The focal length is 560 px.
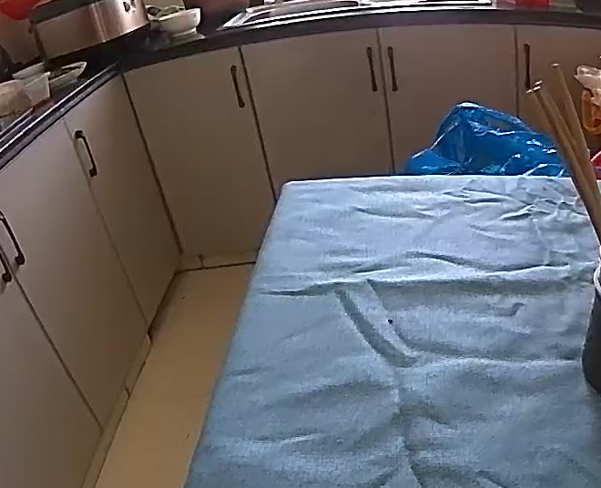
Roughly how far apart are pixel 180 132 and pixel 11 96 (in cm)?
52.8

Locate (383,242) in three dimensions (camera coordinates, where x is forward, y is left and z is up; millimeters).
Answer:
(564, -83, 3)

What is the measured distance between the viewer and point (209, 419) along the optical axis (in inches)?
15.54

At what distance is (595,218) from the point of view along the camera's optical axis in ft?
1.072

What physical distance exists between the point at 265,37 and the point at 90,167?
577 millimetres

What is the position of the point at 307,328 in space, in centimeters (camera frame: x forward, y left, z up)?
(46.8, -0.6, -7.1)

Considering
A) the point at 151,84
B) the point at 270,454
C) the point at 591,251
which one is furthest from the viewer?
the point at 151,84

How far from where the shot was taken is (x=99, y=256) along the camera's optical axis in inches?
54.07

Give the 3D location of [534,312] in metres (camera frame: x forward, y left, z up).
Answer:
(0.448, -0.199, -0.050)

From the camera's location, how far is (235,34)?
1.482 metres

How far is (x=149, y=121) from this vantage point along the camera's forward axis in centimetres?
164.1

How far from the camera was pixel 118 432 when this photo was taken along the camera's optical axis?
1352 mm

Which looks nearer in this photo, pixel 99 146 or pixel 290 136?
pixel 99 146

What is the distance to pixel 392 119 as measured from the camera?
156.2 centimetres

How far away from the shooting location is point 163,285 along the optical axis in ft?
5.753

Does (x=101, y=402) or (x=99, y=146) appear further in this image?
(x=99, y=146)

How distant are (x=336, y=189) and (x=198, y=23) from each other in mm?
1231

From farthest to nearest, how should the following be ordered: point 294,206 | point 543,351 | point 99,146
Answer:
point 99,146 → point 294,206 → point 543,351

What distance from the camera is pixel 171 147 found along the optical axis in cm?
168.8

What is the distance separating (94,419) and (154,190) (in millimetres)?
768

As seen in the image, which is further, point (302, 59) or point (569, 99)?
point (302, 59)

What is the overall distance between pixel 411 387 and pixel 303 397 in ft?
0.262

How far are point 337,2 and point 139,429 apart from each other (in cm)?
140.5
